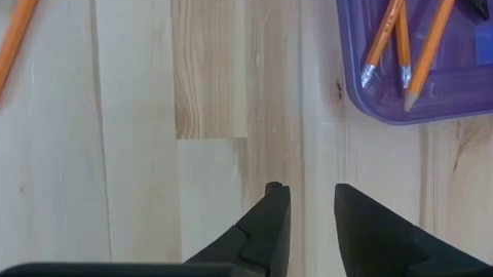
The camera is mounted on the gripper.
### Which way to the orange pencil @ (390, 16) from the tool tip, left or right?
right

### Find the gripper-frame vertical offset from the pointing axis to the orange pencil @ (390, 16). Measure in inches. Use signs: + is up.
2.1

### tcp to the orange pencil @ (390, 16) along the approach axis, how far
Measure in inches.
4.5

